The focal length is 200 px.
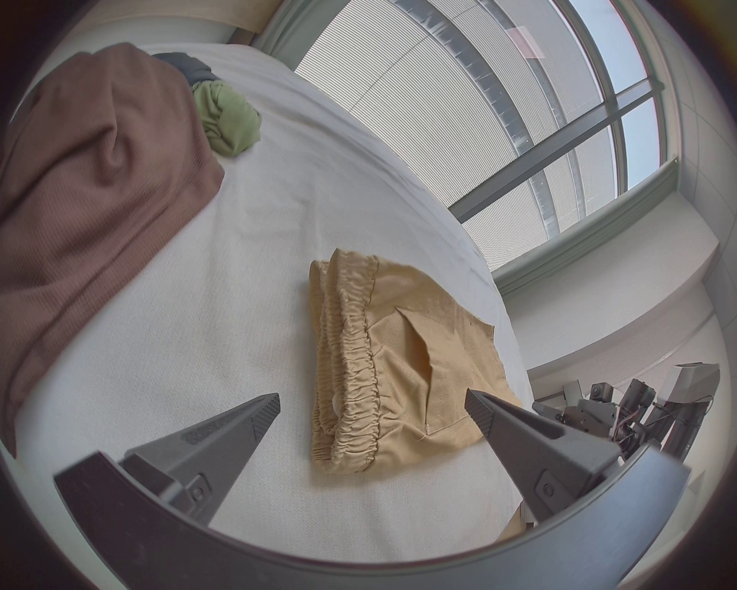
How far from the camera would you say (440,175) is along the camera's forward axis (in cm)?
114.9

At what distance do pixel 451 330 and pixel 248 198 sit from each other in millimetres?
308

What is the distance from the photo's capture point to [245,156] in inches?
7.13

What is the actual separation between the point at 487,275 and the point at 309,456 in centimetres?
121.1

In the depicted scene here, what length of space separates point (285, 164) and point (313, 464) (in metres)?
0.319

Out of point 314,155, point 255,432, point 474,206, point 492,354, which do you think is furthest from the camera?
point 474,206

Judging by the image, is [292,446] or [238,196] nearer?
[292,446]

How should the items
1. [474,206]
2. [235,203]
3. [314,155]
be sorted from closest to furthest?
[235,203], [314,155], [474,206]

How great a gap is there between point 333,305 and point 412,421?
3.95 inches

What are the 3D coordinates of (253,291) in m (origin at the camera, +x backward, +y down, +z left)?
(-0.136, -0.003, 0.086)

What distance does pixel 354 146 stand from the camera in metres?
0.439

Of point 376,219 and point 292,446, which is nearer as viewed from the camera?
point 292,446

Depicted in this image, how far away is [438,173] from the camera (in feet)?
3.736

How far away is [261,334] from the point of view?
12.7 centimetres

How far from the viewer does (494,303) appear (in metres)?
0.797

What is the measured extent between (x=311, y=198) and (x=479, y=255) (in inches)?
49.58

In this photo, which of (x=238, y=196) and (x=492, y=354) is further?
(x=492, y=354)

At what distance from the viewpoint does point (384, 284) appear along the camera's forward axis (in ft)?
0.507

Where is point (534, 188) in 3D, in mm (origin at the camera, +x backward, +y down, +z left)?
(-1045, -770, -1185)

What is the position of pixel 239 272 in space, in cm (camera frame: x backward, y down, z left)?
(-13.4, -1.8, 9.8)

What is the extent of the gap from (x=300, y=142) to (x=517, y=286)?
204.6cm

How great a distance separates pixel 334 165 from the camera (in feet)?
1.023

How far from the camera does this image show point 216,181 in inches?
5.35
